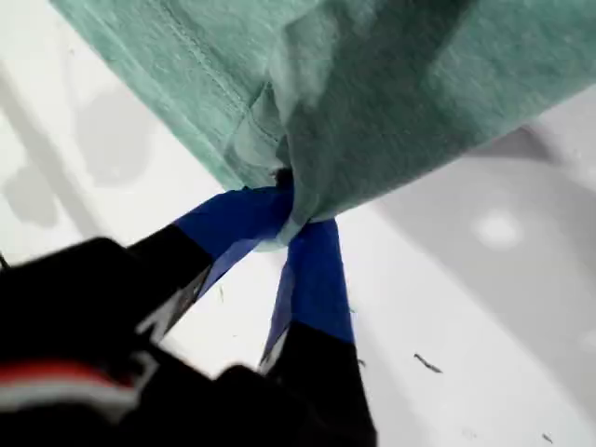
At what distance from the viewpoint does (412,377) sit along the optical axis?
0.20m

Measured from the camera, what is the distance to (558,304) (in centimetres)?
14.9

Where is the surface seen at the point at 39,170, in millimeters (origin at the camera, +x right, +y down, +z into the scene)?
(-163, -34, 294)

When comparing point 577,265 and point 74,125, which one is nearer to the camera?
point 577,265

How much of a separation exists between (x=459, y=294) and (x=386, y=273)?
2.8 cm

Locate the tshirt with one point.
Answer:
(419, 93)

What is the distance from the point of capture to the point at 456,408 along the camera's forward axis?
196 millimetres

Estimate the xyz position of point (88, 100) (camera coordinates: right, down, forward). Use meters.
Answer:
(-0.103, -0.062, 0.230)

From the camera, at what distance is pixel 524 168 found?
0.13 meters

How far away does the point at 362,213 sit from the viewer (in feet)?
0.57

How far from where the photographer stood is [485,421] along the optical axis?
0.19 meters

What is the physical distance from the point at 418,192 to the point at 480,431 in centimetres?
11.2

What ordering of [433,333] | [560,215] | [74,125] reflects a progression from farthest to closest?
1. [74,125]
2. [433,333]
3. [560,215]

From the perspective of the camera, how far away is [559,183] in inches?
5.13

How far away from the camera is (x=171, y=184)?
0.749ft

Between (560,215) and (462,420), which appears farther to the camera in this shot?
(462,420)

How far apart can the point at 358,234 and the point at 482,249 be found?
0.152 ft

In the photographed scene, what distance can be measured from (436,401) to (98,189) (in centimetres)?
21.2
